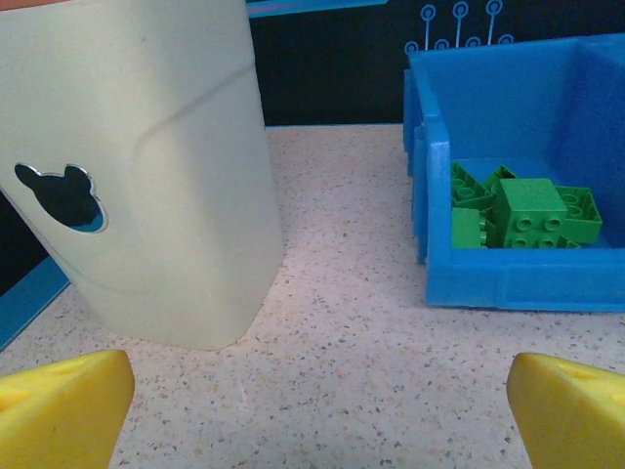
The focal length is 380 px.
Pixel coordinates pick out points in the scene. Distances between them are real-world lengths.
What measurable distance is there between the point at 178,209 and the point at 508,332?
0.204 meters

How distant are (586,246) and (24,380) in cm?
32.5

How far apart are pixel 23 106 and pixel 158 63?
0.060 m

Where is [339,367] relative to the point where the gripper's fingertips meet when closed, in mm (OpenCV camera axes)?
(15, 45, 133)

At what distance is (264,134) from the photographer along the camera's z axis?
0.826 ft

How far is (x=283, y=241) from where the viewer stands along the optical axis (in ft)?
1.087

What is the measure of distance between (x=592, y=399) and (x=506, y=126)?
356mm

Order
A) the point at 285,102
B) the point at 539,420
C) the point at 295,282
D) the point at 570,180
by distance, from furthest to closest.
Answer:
1. the point at 285,102
2. the point at 570,180
3. the point at 295,282
4. the point at 539,420

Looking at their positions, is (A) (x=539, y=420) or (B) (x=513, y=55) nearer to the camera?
(A) (x=539, y=420)

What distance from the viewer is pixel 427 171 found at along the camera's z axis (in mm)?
207

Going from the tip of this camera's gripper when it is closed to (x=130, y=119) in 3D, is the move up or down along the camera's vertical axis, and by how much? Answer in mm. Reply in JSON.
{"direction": "up", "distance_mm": 81}

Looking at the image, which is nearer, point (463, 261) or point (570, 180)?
point (463, 261)

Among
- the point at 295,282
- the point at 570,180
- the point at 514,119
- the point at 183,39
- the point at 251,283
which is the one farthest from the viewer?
the point at 514,119

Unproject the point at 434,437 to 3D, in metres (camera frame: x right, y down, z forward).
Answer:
(0.061, 0.101, 0.188)

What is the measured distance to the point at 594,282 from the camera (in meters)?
0.198

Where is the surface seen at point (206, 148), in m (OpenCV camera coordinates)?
(-0.053, -0.043, 0.191)

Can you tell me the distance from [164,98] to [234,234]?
92mm

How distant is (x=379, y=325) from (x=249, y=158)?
13.5 centimetres

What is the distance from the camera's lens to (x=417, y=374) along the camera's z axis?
0.709 ft

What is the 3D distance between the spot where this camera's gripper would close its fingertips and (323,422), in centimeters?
12.6

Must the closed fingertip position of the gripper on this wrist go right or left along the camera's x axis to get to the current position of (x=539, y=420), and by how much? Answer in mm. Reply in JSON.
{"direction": "right", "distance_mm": 47}

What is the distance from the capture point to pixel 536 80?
339 mm

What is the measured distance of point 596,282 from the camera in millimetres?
198

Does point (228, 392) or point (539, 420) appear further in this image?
point (228, 392)

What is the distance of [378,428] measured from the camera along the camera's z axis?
0.195 meters

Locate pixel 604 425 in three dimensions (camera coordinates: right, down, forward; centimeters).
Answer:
(4.9, 3.2, 6.3)

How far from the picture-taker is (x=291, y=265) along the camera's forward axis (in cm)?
30.5
